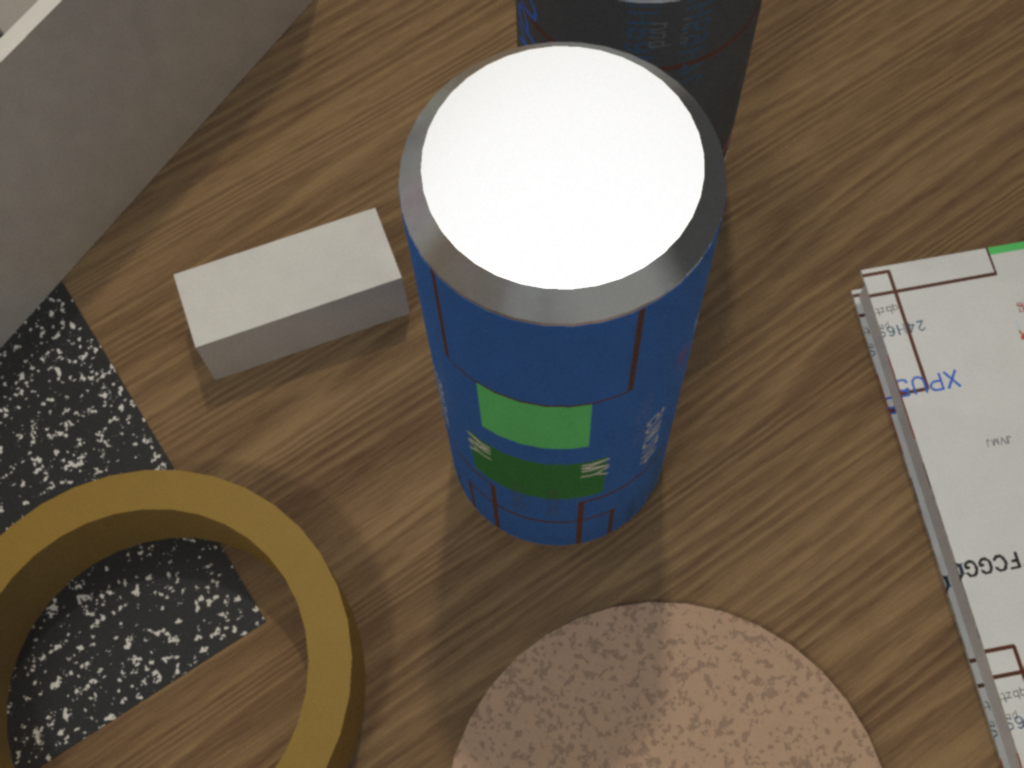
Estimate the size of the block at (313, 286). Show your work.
True size ≈ 5.4 cm
Edges: (190, 328), (394, 260)
Apparent size = √((394 − 190)² + (328 − 260)²) = 215 px
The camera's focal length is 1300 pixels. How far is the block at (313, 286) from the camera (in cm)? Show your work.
Distance = focal length × true size / apparent size = 1300 × 5.4 / 215 = 32.7 cm
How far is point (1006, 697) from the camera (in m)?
0.290
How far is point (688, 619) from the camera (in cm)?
30.8
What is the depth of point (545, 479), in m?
0.269
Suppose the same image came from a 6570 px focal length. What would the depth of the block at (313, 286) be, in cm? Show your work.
Distance = focal length × true size / apparent size = 6570 × 5.4 / 215 = 165.0 cm
